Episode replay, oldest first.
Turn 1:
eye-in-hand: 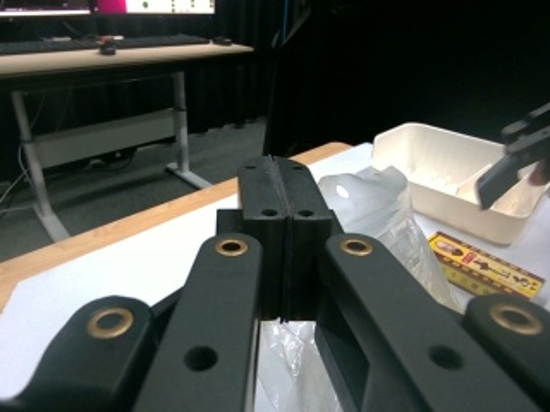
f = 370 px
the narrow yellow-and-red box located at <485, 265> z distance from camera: 0.4 meters
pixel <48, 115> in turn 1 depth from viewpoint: 1.8 meters
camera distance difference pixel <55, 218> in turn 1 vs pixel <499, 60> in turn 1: 0.4 meters
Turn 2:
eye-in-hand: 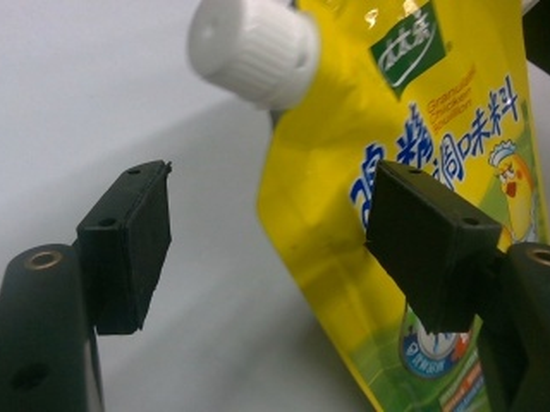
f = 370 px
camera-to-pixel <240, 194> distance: 0.2 meters
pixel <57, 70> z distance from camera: 0.2 meters
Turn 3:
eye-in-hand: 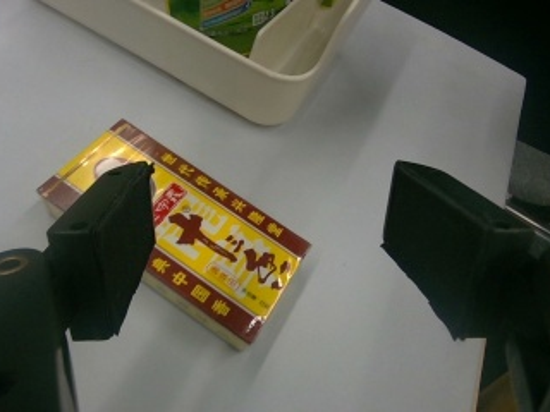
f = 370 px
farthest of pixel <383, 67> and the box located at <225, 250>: Pixel <383, 67>
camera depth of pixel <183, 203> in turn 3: 0.2 meters
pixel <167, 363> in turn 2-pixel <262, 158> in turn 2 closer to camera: Pixel <167, 363> in turn 2
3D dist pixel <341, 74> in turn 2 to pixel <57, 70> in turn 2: 0.2 meters
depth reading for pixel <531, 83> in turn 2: 0.5 meters
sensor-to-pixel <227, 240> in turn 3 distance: 0.2 meters
